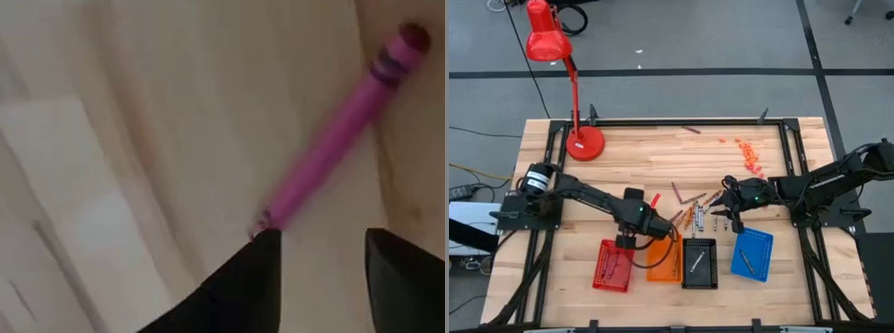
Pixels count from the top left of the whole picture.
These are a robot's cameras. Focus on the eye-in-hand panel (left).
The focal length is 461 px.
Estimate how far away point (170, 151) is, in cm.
14.8
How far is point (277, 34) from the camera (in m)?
0.12
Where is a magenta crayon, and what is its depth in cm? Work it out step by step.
Position in the image: (337, 142)
Opposite edges: (324, 122), (354, 144)
Span in the image = √((354 − 324)² + (144 − 122)²) = 37 px
Real span ≈ 1.0 cm
Depth = focal length × real span ÷ span in the image = 461 × 1.0 ÷ 37 = 12.5 cm
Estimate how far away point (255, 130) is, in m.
0.14
